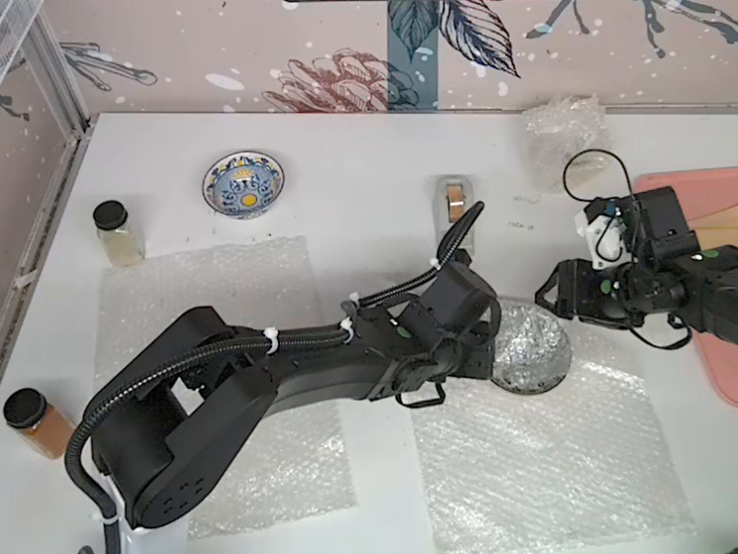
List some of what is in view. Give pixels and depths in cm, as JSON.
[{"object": "blue yellow patterned bowl", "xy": [239, 184], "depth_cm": 111.9}, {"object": "glass jar black lid", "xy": [123, 249], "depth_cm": 102.1}]
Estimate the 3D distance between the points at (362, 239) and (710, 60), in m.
0.661
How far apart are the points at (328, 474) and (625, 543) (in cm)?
34.3
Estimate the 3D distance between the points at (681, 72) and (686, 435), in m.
0.612
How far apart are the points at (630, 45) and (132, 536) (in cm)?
100.0
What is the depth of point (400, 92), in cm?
124.7
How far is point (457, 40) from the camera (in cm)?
117.8
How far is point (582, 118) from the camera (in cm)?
110.6
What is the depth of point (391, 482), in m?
0.843
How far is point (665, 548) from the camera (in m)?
0.801
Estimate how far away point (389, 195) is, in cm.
110.9
